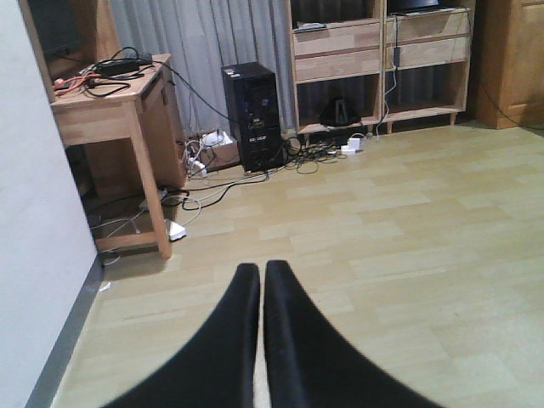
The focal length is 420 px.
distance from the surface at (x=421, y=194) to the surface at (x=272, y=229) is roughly 0.78m
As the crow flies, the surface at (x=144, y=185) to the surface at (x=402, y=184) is 1.33m.
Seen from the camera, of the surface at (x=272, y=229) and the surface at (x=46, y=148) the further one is the surface at (x=272, y=229).
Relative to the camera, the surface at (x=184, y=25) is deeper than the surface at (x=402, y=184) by 0.69m.
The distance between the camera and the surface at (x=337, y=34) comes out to 2.62m.
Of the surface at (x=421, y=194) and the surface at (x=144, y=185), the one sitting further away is the surface at (x=421, y=194).
